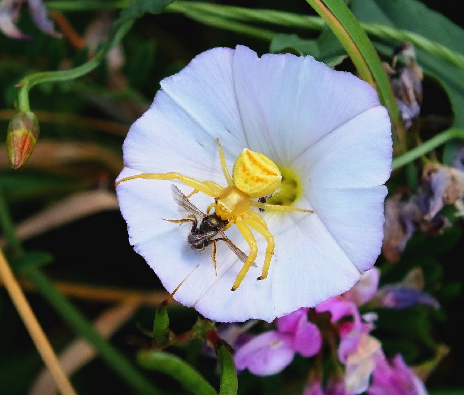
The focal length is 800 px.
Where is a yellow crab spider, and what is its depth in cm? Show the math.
Position in the image: (240, 200)
Edges: (178, 173), (274, 244)
Span in pixels = sqrt((274 - 178)^2 + (244 - 173)^2) = 119 px
Physical span: about 1.1 cm
Depth = focal length * physical span / span in pixels = 800 * 1.1 / 119 = 7.4 cm
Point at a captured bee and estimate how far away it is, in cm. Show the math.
Position in the image: (204, 228)
Edges: (170, 186), (255, 266)
Span in pixels = sqrt((255 - 170)^2 + (266 - 186)^2) = 117 px
Physical span: about 1.1 cm
Depth = focal length * physical span / span in pixels = 800 * 1.1 / 117 = 7.5 cm
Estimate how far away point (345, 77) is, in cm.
6.7
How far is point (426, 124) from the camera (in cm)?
8.8
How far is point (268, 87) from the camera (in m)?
0.07
